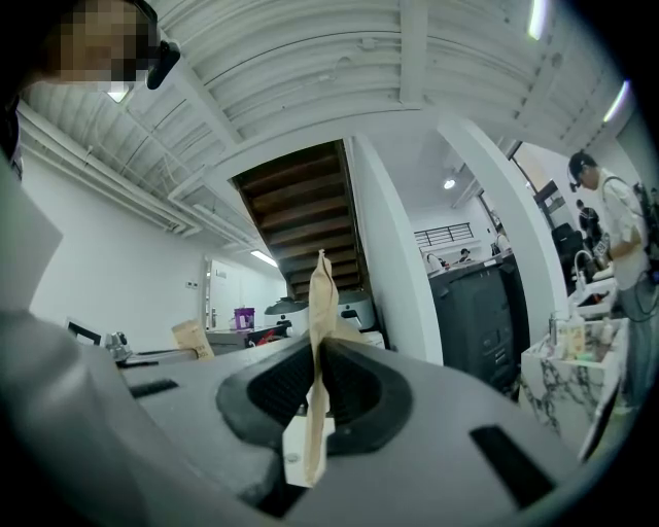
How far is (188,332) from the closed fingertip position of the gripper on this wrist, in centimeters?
21.0

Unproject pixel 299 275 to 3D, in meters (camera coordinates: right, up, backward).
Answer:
(-0.399, -0.207, -2.584)

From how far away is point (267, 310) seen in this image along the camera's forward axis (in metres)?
1.615

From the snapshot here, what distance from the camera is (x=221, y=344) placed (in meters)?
0.824

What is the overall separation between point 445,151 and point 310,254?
5.670 metres

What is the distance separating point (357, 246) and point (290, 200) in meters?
1.066

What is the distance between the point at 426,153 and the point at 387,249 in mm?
5187

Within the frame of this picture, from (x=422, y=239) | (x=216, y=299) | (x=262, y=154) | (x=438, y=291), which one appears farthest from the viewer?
(x=422, y=239)

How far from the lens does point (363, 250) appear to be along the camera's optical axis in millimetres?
2685

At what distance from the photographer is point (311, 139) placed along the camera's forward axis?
116.2cm

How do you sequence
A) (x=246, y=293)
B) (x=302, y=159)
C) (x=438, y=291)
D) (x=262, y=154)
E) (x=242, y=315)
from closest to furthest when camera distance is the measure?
(x=438, y=291) → (x=242, y=315) → (x=262, y=154) → (x=302, y=159) → (x=246, y=293)

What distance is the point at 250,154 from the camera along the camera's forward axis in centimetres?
118.1

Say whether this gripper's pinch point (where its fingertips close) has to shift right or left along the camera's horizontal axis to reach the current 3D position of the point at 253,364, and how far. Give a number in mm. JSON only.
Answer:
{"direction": "left", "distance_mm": 24}

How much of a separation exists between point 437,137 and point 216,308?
7015 millimetres

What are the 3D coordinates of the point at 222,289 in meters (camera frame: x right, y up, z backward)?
(-1.841, -0.493, -2.567)

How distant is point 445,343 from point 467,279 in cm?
41.6

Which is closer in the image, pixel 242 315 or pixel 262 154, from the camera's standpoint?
pixel 242 315

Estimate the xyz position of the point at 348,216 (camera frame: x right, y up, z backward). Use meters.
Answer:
(0.326, 0.591, -1.918)

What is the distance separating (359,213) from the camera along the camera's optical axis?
215.8 centimetres

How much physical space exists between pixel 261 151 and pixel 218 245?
7.087ft

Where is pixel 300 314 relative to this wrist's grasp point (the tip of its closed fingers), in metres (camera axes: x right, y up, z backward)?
(-0.229, -0.482, -1.457)

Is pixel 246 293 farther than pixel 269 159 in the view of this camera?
Yes

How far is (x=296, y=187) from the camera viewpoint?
1675mm

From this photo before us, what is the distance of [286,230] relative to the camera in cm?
206.4

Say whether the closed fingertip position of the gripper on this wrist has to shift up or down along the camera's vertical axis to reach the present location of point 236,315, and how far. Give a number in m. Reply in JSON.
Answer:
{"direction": "down", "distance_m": 0.340}

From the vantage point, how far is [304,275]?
256.5 cm

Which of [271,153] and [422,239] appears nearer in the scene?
[271,153]
